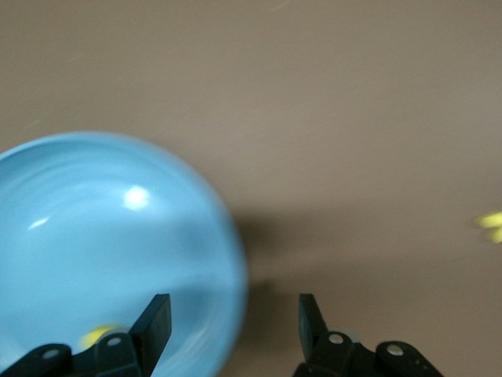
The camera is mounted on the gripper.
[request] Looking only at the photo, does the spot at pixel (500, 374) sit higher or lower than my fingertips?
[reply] Lower
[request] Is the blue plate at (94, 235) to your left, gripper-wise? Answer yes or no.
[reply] Yes
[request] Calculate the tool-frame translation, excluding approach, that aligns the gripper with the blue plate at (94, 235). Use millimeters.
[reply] 100 mm left and 28 mm up
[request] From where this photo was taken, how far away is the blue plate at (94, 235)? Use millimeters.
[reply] 210 mm
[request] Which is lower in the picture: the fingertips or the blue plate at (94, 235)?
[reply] The fingertips
